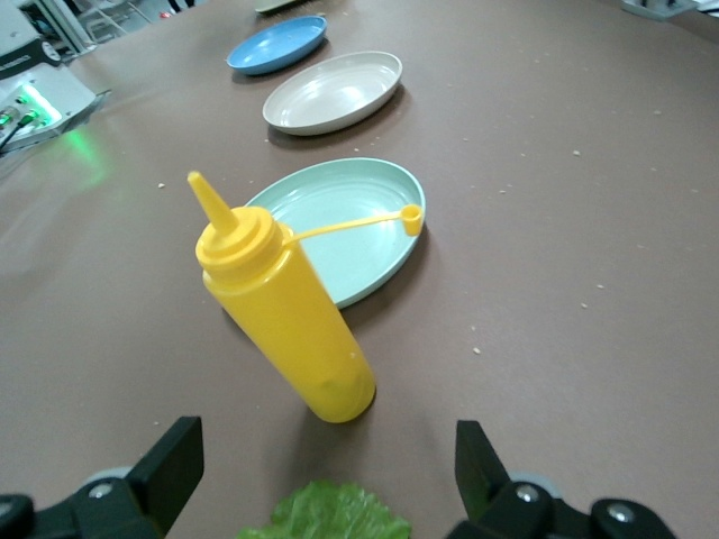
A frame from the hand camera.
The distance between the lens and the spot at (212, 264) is 0.181 meters.
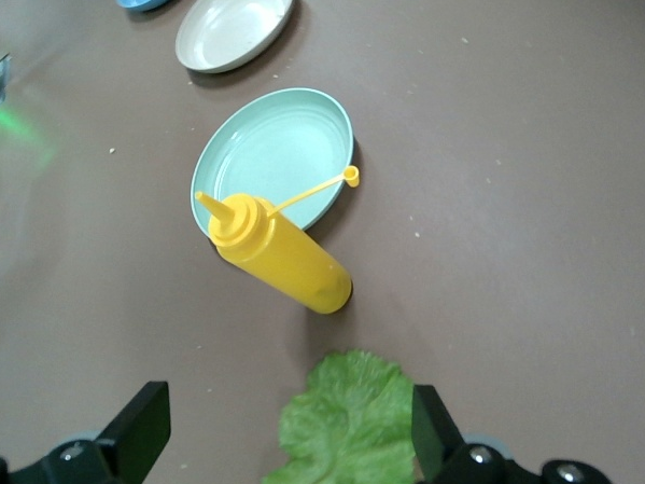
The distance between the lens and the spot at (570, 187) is 0.331 meters.
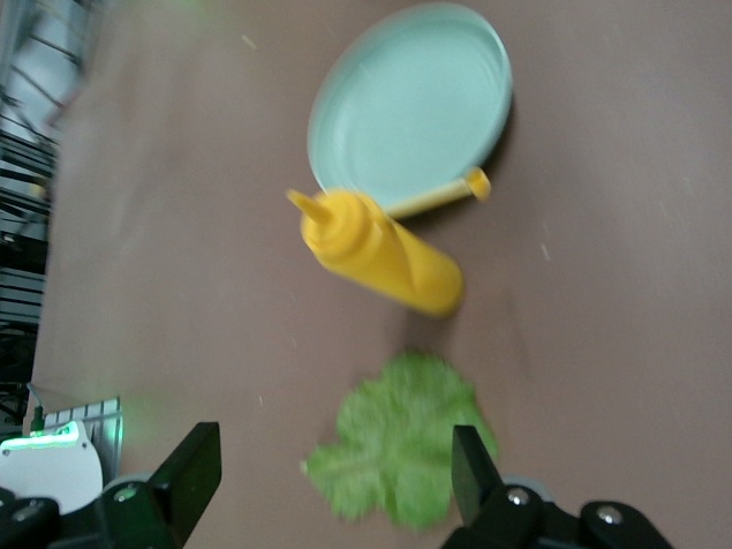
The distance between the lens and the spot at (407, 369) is 0.353 meters.
